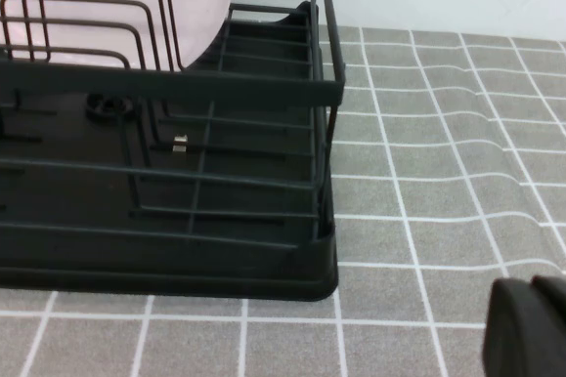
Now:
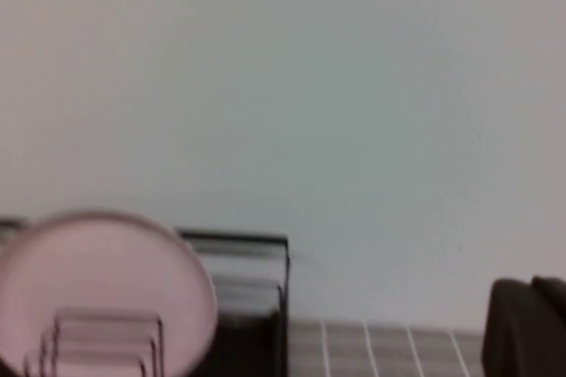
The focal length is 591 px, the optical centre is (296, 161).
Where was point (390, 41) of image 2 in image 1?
out of view
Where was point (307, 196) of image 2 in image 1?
out of view
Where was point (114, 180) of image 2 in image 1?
out of view
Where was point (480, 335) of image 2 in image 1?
[544, 42]
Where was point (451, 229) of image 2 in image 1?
out of view
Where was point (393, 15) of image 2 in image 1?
out of view
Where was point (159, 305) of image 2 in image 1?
out of view
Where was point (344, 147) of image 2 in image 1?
out of view
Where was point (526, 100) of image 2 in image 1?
out of view
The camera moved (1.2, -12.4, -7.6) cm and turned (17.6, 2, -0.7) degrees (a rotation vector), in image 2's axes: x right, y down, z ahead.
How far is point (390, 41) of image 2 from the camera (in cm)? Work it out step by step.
Same point in image 1: out of view, so can't triangulate
Estimated depth ≈ 52.3 cm
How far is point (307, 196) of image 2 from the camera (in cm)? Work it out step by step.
Same point in image 1: out of view, so can't triangulate
Estimated depth ≈ 58.5 cm
